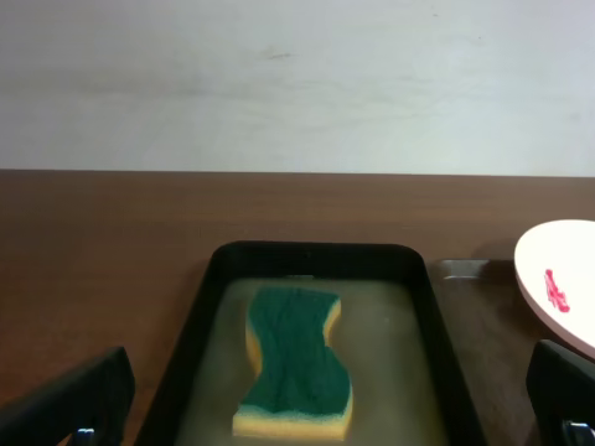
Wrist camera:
Query: How far do you reckon point <97, 264> is from point <1, 319> in centimeters?
Result: 9.0 cm
Query: What is the depth value of point <27, 145> in centimeters?
Result: 63.2 cm
Query: How far does point <97, 264> lie from the point of view of this shot in centimeters?
Result: 42.6 cm
Query: Point <489, 418> closer than point <156, 39>? (yes/no)
Result: Yes
Query: Which is further into the scene, point <1, 319> or point <191, 213>?
Result: Point <191, 213>
